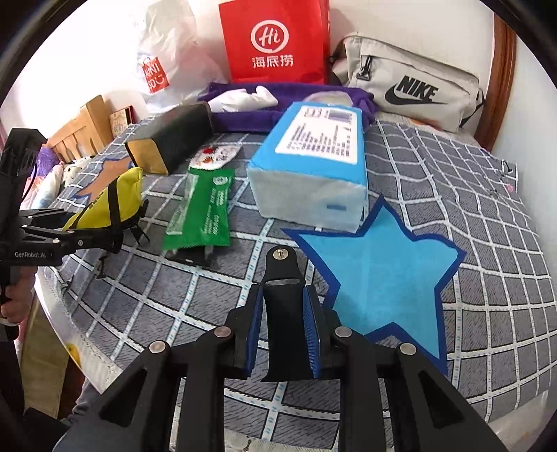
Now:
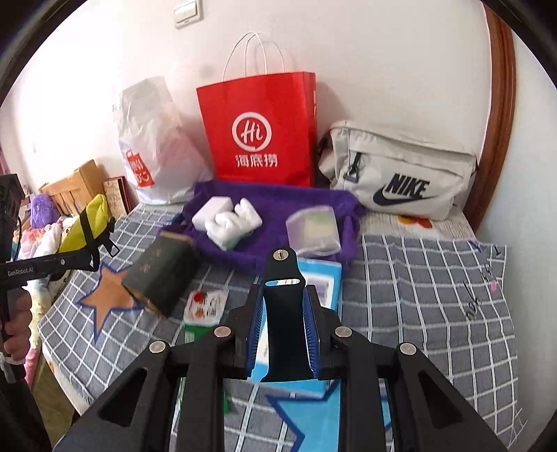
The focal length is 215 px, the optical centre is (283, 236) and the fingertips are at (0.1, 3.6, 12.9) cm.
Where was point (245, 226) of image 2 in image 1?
[262, 102]
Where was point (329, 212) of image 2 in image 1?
[345, 95]
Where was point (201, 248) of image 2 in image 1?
[215, 118]
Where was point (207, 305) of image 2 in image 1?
[217, 154]
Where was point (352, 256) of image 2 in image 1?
[368, 129]
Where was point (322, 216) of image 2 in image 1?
[338, 97]
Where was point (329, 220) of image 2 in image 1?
[345, 98]
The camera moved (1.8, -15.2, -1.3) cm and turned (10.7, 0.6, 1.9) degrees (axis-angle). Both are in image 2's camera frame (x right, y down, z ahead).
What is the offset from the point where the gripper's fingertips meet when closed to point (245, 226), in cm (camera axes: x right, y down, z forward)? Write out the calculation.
In image 1: (262, 102)
Lens distortion: too large to triangulate
Depth by eye ~ 37.0 cm
Right of the camera = (x - centre x) * depth / focal length = (245 - 283) * 37.0 / 215 = -6.5 cm
Down from the camera = (y - centre y) * depth / focal length = (226 - 236) * 37.0 / 215 = -1.7 cm
Offset = (right, down, depth) - fingertips = (-6.5, -1.7, 37.0) - (0.1, 3.6, 12.9) = (-6.6, -5.3, 24.1) cm
Between the fingers? no
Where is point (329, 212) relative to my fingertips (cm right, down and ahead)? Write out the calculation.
In image 1: (345, 95)
Lens distortion: too large to triangulate
Depth by eye ~ 36.4 cm
Right of the camera ~ 8.0 cm
Down from the camera ~ -4.2 cm
Offset = (right, down, depth) - fingertips = (8.0, -4.2, 36.4) - (0.1, 3.6, 12.9) = (7.9, -7.8, 23.5) cm
Between the fingers? no
